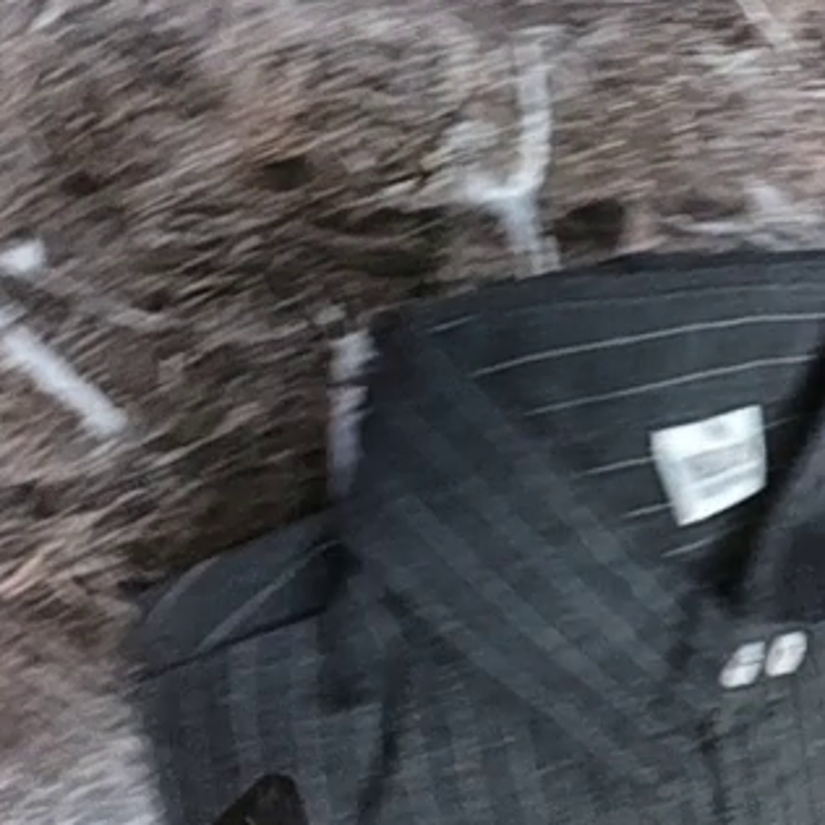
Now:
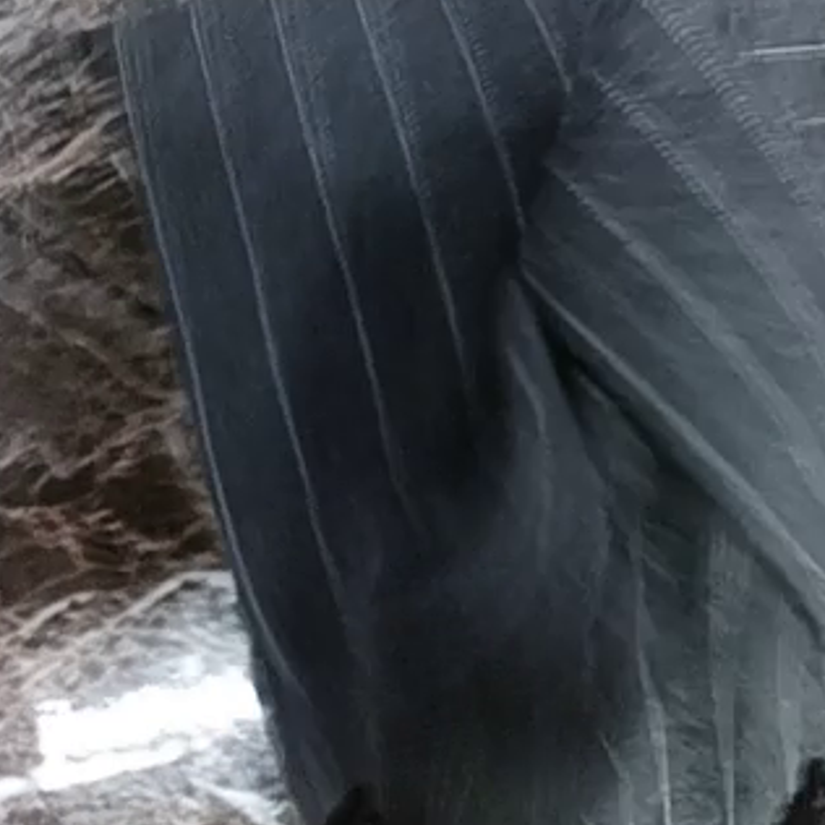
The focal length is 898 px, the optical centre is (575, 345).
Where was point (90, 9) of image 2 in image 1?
[24, 465]
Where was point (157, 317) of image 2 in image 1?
[97, 689]
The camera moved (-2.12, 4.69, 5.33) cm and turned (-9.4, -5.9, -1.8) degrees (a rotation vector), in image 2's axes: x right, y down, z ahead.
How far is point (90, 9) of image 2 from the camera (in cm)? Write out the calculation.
Match in image 1: (24, 465)
Lens distortion: too large to triangulate
Depth ≈ 12.0 cm
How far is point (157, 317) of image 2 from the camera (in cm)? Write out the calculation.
Match in image 1: (97, 689)
Lens distortion: too large to triangulate
Depth ≈ 13.1 cm
